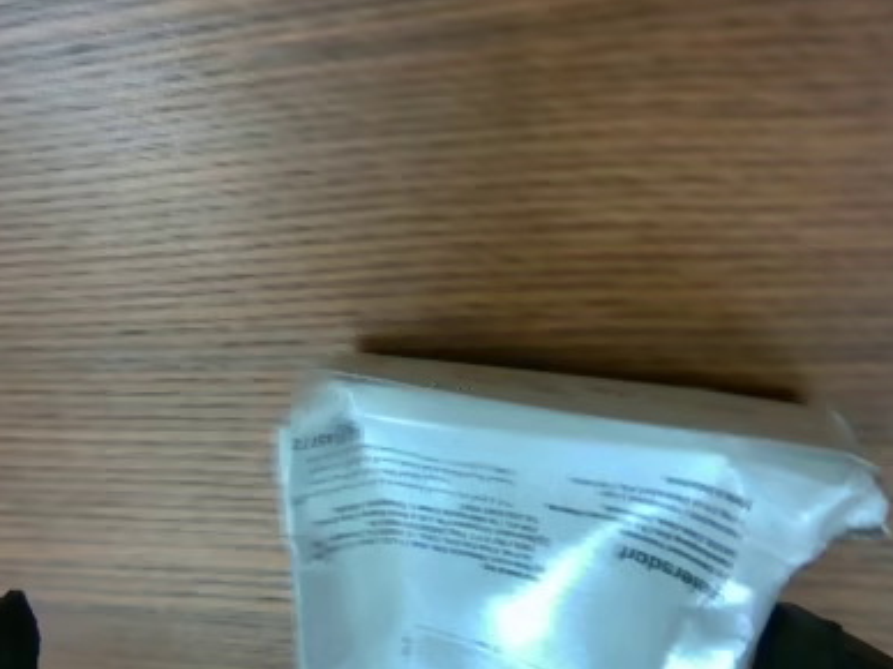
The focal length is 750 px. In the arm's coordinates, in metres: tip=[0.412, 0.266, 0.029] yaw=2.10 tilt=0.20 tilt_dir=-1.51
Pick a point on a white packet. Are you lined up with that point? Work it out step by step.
White packet: at (557, 527)
Where the gripper would land: (415, 555)
Error right in the image ≈ 0.020 m
Error up in the image ≈ 0.008 m
Image right, in the arm's axes = (cos(yaw), sin(yaw)) = (cos(2.10), sin(2.10)) = (-0.505, 0.863)
Image up, in the arm's axes = (-sin(yaw), cos(yaw)) = (-0.863, -0.505)
Move = error right · image right + error up · image up = 0.020 · (-0.505, 0.863) + 0.008 · (-0.863, -0.505) = (-0.017, 0.013) m
Goal = tip + move = (0.412, 0.266) + (-0.017, 0.013) = (0.395, 0.279) m
Distance to move = √((-0.017)² + 0.013²) = 0.021 m
Lined up (within 0.02 m)? 0.021 ≥ 0.02, so no
